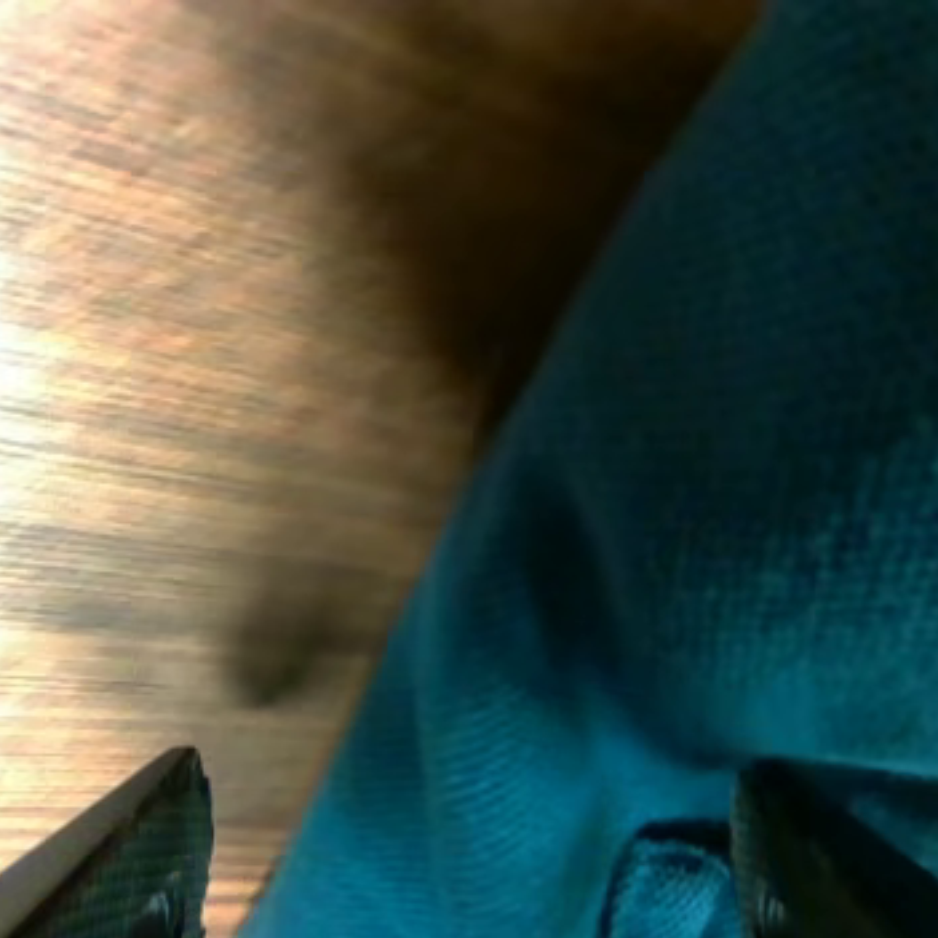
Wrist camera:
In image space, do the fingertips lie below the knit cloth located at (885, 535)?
Yes
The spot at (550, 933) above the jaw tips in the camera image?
No
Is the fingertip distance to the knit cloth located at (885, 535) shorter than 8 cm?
Yes
